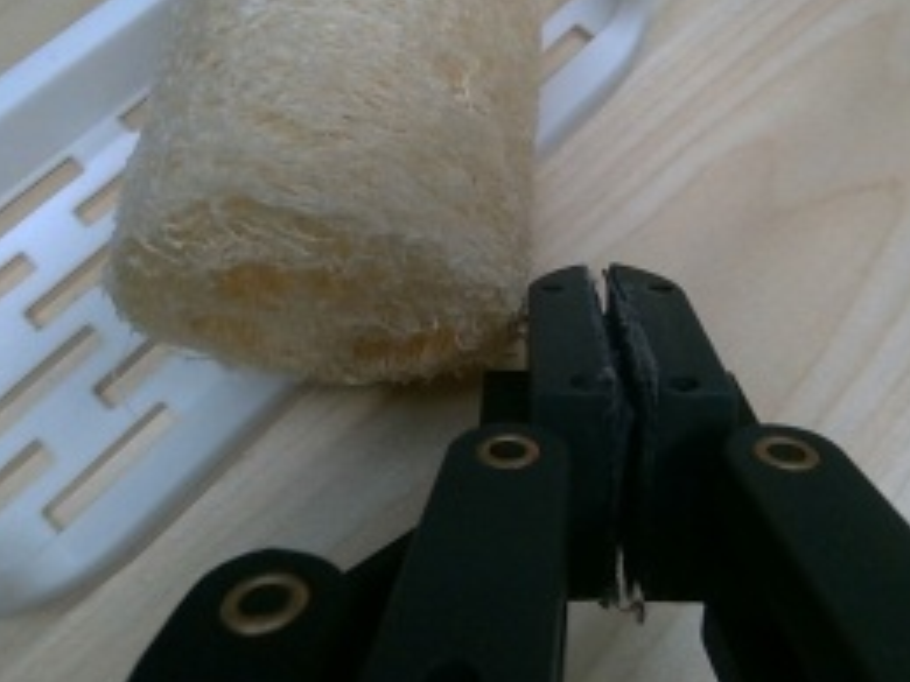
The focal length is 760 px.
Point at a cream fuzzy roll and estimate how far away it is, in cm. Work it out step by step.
Position in the image: (316, 253)
Endpoints: (152, 104), (533, 128)
Apparent span = sqrt((533 - 152)^2 + (128 - 104)^2) = 382 px
Physical span ≈ 4.4 cm
Depth = focal length * physical span / apparent span = 760 * 4.4 / 382 = 8.8 cm
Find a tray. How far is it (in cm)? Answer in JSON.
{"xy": [8, 431], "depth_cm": 11.2}
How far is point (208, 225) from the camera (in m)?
0.08
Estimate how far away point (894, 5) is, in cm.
14.6
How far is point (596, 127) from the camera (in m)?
0.14
